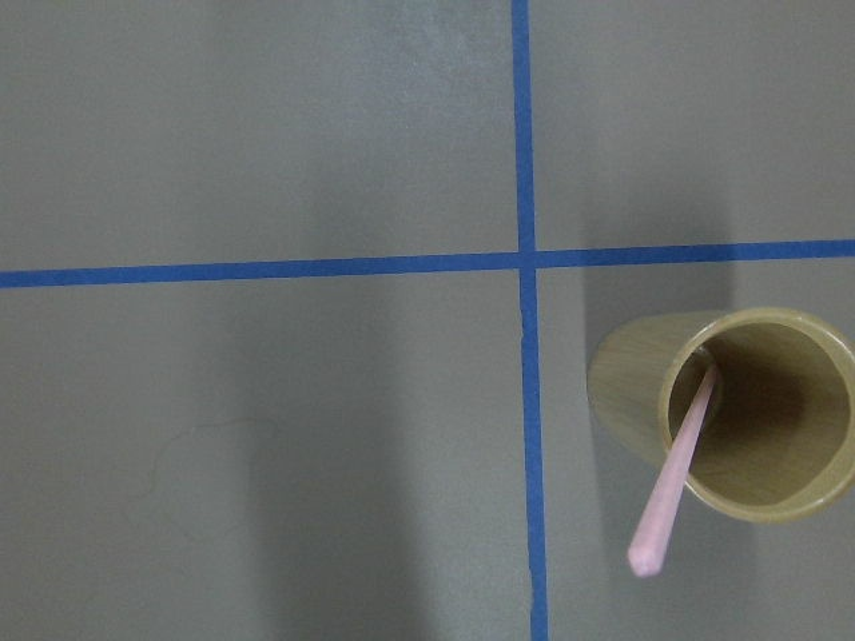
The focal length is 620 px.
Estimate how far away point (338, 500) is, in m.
0.362
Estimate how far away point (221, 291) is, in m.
0.368
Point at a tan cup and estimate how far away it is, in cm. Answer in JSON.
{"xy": [772, 460], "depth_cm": 26.7}
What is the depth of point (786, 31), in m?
0.354
